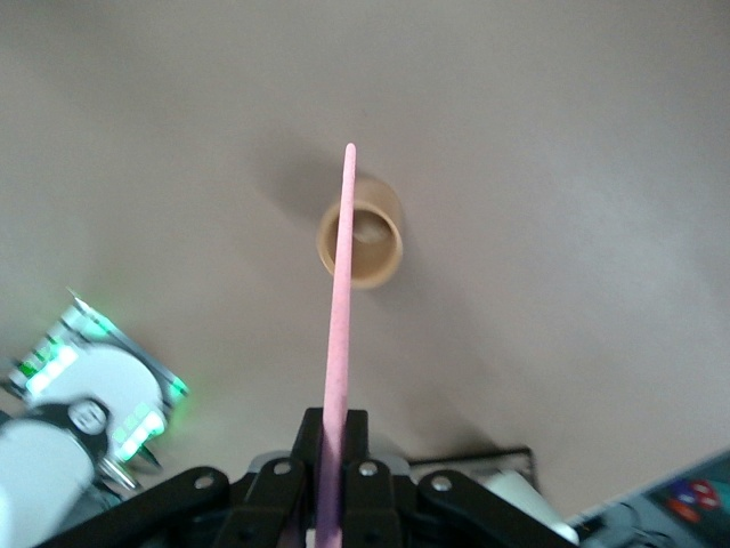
Input: Report the depth value at the point at (x=386, y=355). No need to be exact. Answer in a sentence.
Output: By my estimate, the point at (x=386, y=355) is 60 centimetres from the camera.
Input: how far away is the chopstick @ (x=339, y=344) from the camera in this shot
No need to be exact. Answer in a sentence.
Output: The distance between the lens and the chopstick @ (x=339, y=344) is 16 centimetres.
